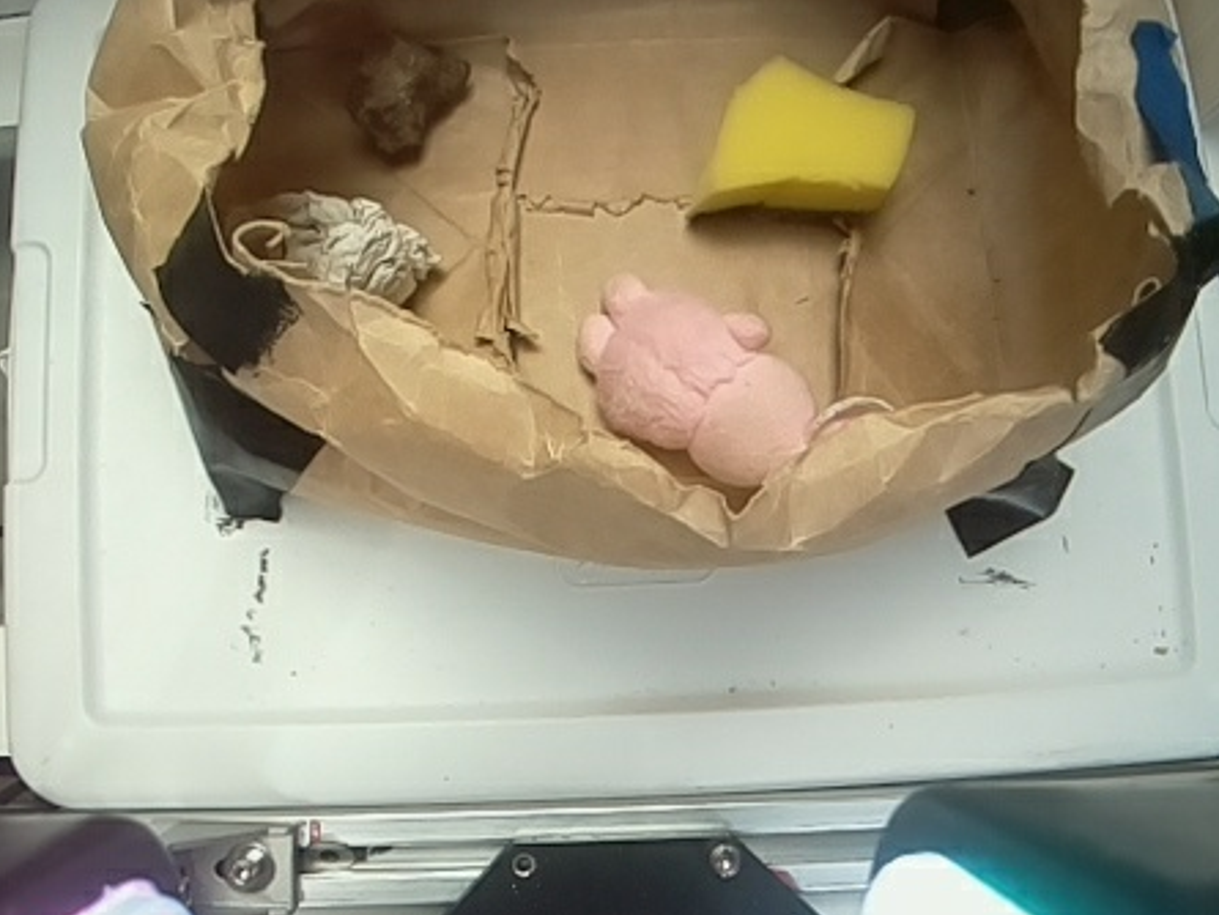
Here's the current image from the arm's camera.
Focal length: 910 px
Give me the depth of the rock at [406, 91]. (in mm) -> Close to 273 mm.
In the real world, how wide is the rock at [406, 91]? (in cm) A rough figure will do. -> I'd put it at 3 cm.
